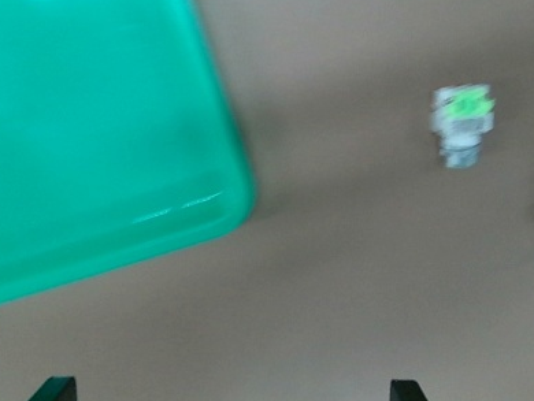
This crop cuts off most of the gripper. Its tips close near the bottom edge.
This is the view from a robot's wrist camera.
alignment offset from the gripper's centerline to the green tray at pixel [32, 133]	left 17.6 centimeters / up 8.5 centimeters
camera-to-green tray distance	41.6 centimeters
